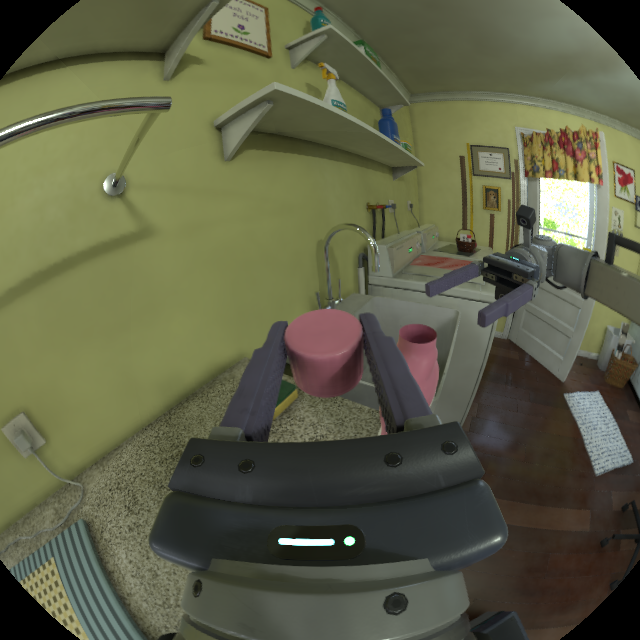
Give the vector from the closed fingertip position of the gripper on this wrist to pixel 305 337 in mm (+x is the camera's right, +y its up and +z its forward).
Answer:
(-11, -5, -26)

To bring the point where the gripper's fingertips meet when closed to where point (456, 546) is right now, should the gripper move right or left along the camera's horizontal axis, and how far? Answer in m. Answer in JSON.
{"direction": "right", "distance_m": 0.023}

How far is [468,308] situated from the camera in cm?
94.9

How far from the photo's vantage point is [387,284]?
3.760 feet

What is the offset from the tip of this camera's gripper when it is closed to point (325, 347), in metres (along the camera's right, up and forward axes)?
(0.000, -0.010, -0.035)

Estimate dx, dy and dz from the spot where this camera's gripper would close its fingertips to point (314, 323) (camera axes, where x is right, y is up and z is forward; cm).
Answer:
(-0.6, 0.3, -1.5)

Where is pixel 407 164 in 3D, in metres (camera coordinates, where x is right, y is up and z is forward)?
(0.551, 0.979, 1.229)

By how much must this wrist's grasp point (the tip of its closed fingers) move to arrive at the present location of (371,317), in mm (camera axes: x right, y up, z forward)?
(30, 7, -15)

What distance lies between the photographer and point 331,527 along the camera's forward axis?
0.04 m

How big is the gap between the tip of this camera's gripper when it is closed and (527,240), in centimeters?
32.4

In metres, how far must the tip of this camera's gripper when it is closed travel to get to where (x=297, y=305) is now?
0.68

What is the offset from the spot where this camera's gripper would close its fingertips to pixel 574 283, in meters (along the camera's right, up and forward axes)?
(0.367, 0.059, 0.038)

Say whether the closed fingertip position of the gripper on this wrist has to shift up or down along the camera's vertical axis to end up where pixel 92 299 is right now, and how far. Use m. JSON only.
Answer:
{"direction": "up", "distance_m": 0.045}

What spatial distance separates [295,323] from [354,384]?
5.5 cm

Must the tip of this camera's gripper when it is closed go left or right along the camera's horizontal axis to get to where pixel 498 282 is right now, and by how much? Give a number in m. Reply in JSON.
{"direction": "right", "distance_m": 0.250}

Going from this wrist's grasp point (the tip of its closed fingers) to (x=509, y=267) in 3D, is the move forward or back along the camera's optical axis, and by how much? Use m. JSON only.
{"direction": "forward", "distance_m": 0.075}

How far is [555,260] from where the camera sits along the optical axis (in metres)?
0.24

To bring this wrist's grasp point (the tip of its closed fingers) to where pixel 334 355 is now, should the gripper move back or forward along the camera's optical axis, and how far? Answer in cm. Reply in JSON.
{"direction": "back", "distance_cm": 4.0}

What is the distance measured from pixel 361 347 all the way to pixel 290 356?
0.139 ft

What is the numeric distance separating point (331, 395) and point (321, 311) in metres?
0.06
